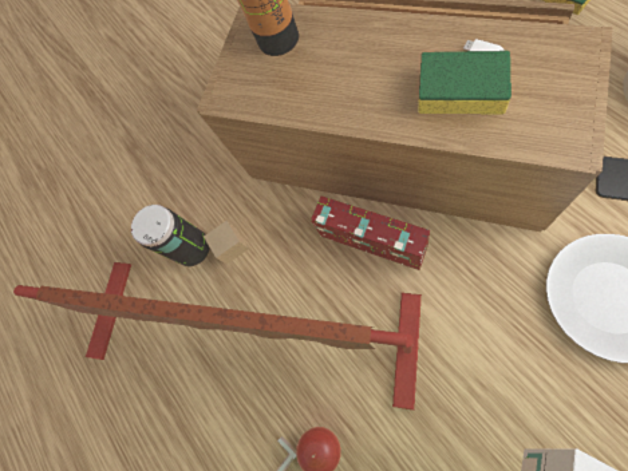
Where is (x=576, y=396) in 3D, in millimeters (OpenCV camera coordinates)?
(351, 215, 582)

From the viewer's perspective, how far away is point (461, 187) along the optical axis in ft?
1.898

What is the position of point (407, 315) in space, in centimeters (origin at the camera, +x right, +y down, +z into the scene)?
(13.9, 11.7, 64.6)

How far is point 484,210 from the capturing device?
0.632m

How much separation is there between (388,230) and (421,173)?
0.095m

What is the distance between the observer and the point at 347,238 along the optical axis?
661 millimetres

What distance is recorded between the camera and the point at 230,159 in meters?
0.803

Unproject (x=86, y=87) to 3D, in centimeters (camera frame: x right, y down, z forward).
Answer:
(-49.3, -32.1, 93.2)

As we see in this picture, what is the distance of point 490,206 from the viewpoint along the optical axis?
61.1 cm

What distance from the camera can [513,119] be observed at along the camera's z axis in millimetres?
488

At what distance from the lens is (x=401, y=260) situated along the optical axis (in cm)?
65.5

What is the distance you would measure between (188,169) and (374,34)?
432mm

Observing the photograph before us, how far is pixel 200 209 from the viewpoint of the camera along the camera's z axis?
0.785m

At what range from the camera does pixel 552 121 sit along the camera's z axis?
18.81 inches

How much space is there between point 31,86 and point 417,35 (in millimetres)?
877
